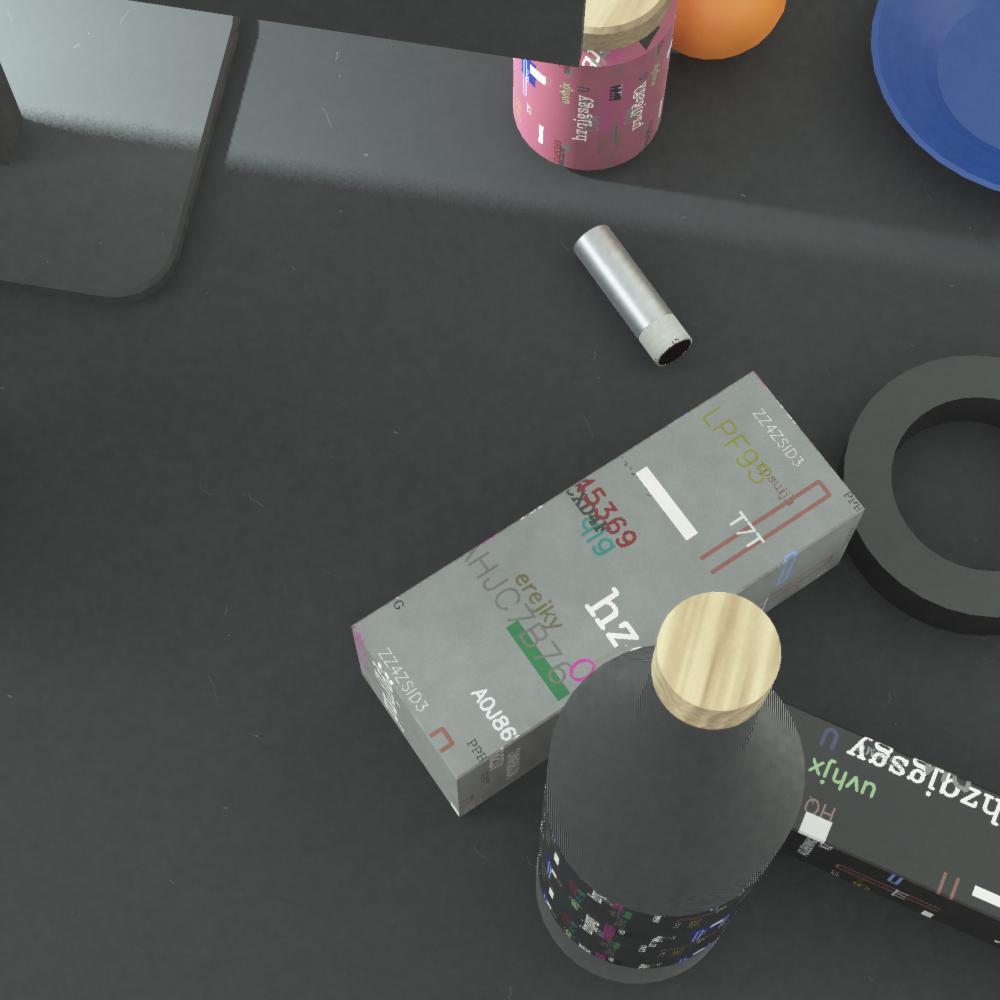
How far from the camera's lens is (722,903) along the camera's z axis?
589 millimetres

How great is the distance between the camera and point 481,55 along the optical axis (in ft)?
2.900

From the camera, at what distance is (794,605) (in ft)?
2.580

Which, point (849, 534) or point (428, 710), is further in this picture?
point (849, 534)

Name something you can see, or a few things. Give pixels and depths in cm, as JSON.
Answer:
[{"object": "battery", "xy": [632, 295], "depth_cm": 81.9}]

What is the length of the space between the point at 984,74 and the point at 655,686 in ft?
1.639

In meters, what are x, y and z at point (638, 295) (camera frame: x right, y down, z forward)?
(0.059, -0.087, 0.818)

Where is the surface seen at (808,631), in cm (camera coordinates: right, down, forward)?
(12.5, 5.3, 78.2)

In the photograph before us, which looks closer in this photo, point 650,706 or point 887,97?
point 650,706

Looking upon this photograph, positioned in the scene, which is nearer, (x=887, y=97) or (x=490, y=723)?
(x=490, y=723)

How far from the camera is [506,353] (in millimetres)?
828

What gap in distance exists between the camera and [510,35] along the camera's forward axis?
2.430ft

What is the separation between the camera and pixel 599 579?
2.373ft

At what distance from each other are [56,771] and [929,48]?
1.635 feet

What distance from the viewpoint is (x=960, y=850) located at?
710mm

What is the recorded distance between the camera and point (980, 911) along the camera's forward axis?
0.702 metres

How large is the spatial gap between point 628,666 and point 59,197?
1.338ft

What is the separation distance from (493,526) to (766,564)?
12.7cm
